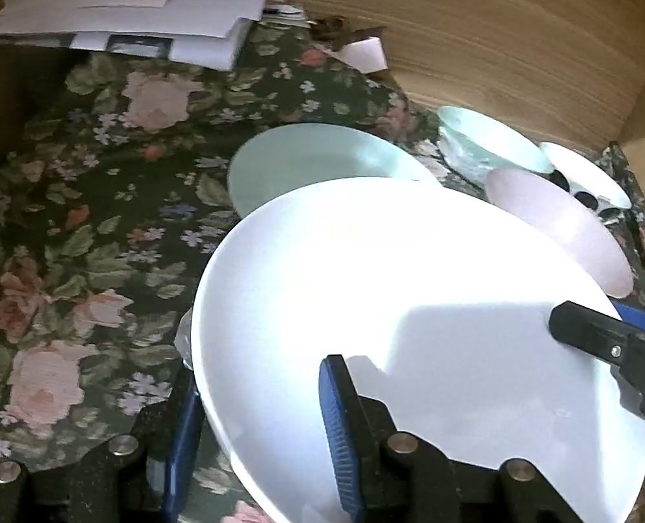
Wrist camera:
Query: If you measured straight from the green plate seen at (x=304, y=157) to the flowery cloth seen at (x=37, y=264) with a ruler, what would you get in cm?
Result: About 23.6 centimetres.
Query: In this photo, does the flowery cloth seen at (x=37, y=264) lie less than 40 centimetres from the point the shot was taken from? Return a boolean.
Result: True
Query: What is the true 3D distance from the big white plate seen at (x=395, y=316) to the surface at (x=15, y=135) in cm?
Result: About 33.1 centimetres.
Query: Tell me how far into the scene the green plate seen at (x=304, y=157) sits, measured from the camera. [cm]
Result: About 34.5 centimetres.
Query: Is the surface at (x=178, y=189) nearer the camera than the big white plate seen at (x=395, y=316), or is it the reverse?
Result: The big white plate seen at (x=395, y=316).
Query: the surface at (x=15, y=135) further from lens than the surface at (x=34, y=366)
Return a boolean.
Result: True
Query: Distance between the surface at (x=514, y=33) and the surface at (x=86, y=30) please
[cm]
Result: About 45.0 centimetres.
